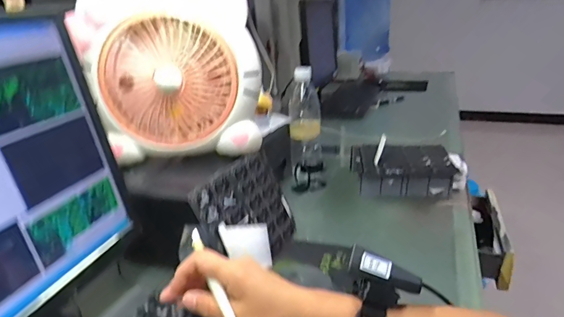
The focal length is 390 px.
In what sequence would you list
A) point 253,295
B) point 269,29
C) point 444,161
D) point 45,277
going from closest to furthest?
point 253,295
point 45,277
point 444,161
point 269,29

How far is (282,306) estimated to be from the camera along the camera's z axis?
366 mm

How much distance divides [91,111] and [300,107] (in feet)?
1.37

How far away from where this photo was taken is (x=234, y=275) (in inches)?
14.55

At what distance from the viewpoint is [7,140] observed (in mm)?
378

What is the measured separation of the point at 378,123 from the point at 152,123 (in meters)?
1.11

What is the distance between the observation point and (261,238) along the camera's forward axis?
20.93 inches

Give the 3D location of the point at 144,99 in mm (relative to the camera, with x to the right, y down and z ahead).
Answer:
(-198, -84, 566)

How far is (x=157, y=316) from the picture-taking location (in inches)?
16.90

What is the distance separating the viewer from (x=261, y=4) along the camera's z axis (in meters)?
1.88

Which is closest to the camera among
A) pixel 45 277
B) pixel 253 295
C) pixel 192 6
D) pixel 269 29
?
pixel 253 295

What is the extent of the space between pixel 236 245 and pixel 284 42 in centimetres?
150.2

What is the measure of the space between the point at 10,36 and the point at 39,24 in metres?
0.04

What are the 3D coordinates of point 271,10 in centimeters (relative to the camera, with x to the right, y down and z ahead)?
(-4.8, -69.9, 186.0)

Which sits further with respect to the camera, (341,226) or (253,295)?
(341,226)

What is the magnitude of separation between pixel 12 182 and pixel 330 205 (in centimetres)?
56.2

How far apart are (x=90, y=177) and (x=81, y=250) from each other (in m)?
0.08

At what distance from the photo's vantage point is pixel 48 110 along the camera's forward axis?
1.378ft

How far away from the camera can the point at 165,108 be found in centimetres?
57.3

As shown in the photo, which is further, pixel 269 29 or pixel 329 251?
pixel 269 29

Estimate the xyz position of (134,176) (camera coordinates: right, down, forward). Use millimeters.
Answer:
(-213, 26, 572)

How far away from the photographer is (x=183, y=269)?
1.246ft
